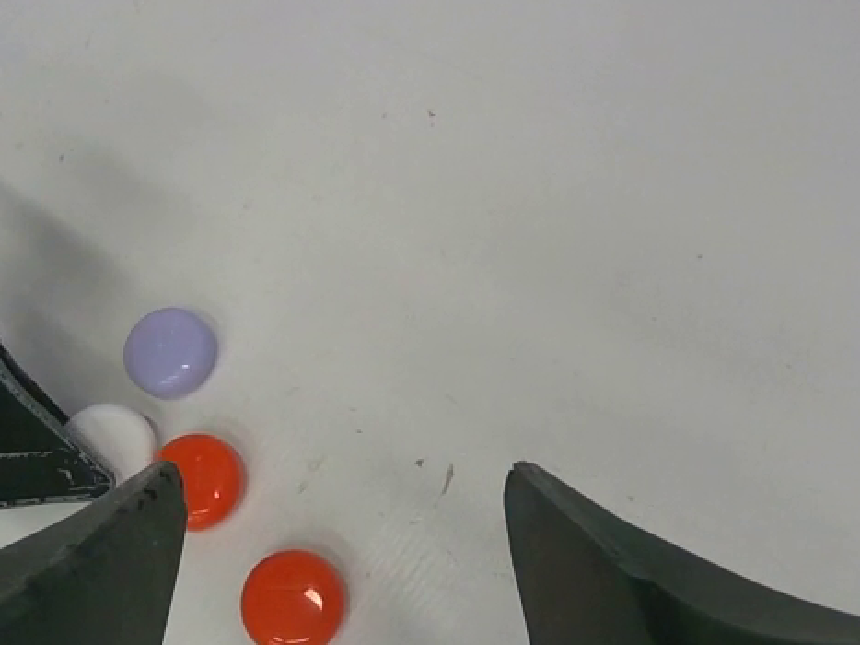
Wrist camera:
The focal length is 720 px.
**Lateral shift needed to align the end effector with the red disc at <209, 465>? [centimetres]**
Left by 7.0 centimetres.

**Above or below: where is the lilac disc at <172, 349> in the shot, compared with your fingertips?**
Above.

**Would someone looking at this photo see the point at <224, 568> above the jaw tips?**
No.

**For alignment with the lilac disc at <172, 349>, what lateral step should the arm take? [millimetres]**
Left by 94 millimetres.

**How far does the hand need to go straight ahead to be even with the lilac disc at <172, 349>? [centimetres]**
17.7 centimetres.

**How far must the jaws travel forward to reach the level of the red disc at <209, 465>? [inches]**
4.6 inches.

